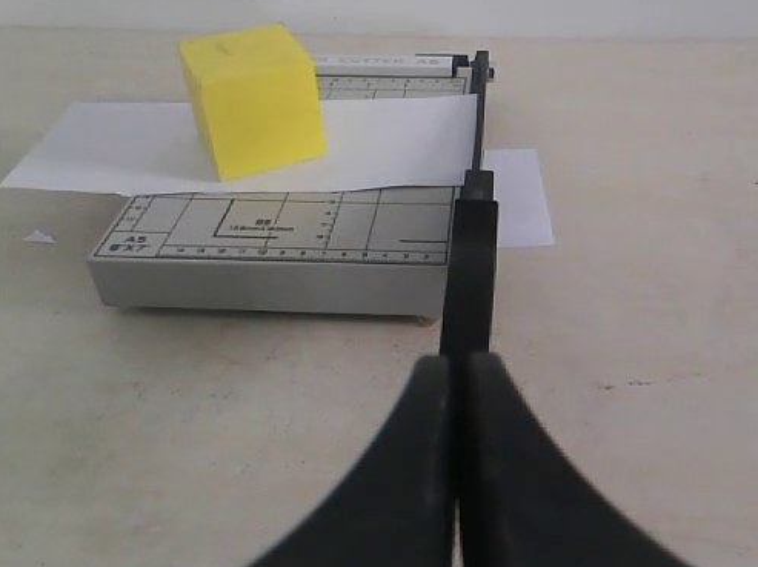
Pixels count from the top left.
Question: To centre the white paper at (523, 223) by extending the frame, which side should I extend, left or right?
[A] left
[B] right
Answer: [B]

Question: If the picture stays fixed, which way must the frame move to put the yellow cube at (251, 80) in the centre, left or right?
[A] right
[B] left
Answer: [B]

